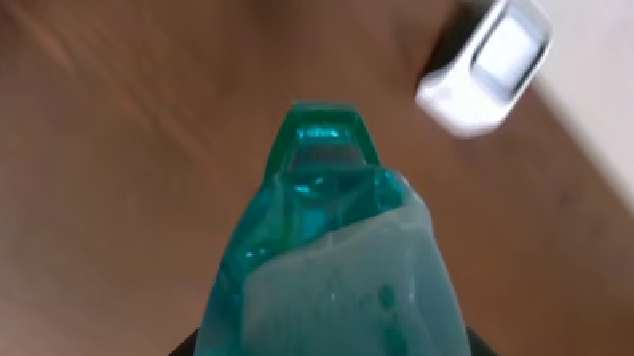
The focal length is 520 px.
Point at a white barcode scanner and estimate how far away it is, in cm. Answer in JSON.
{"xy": [470, 91], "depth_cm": 51.2}
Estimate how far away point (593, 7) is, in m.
0.534
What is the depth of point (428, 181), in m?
0.560
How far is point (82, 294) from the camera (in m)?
0.383
